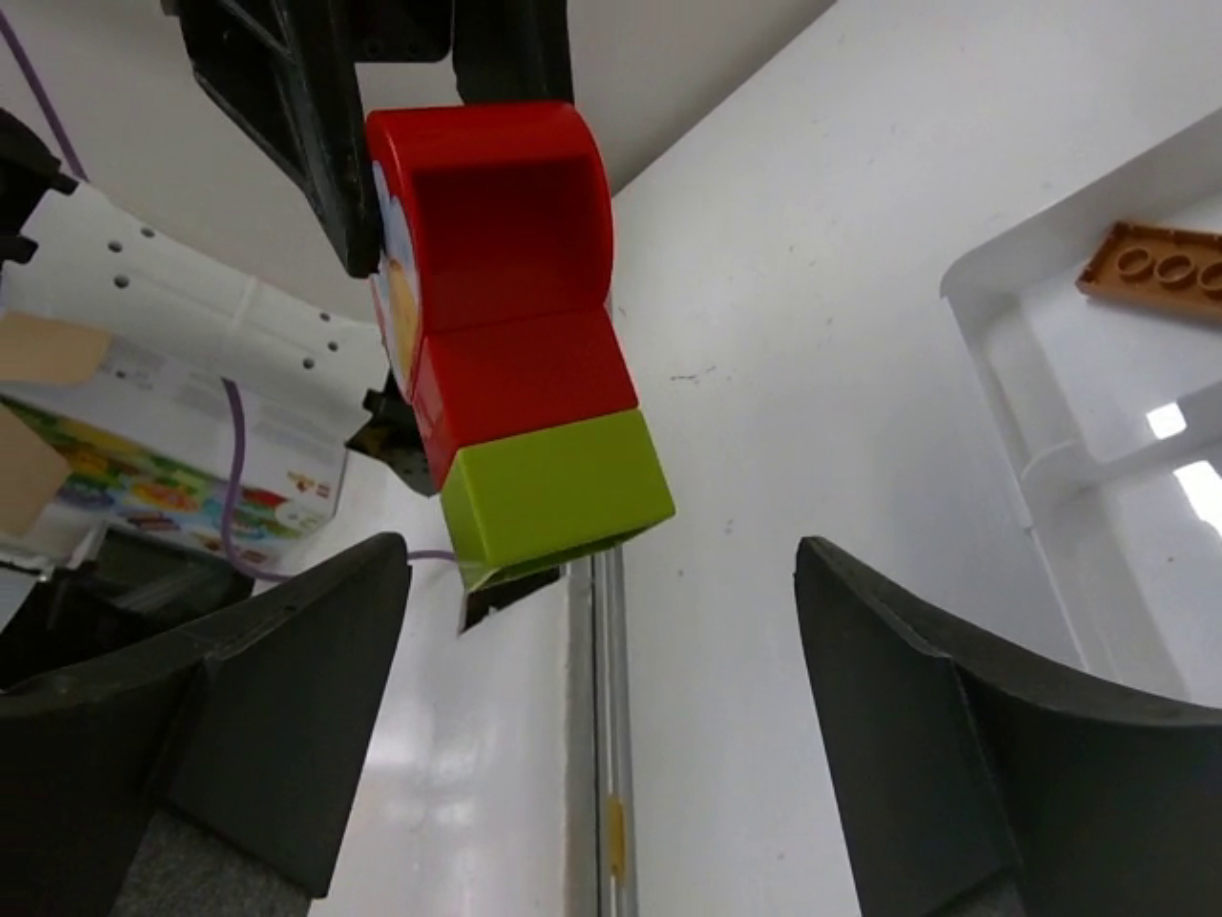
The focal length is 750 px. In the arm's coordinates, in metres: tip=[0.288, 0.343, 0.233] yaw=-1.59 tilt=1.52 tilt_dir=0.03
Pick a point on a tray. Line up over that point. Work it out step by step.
Tray: pixel (1100, 386)
Where the gripper would land: (598, 549)
Error right in the picture ≈ 0.079 m
Error up in the picture ≈ 0.132 m
Picture right, in the arm's axes = (cos(yaw), sin(yaw)) = (cos(-1.59), sin(-1.59)) = (-0.019, -1.000)
Picture up, in the arm's axes = (-sin(yaw), cos(yaw)) = (1.000, -0.019)
Move = error right × picture right + error up × picture up = 0.079 × (-0.019, -1.000) + 0.132 × (1.000, -0.019) = (0.130, -0.082) m
Goal = tip + move = (0.288, 0.343) + (0.130, -0.082) = (0.418, 0.261) m
Length of the move = √(0.130² + (-0.082)²) = 0.154 m
Lined up before moving (within 0.02 m)? 0.154 ≥ 0.02, so no
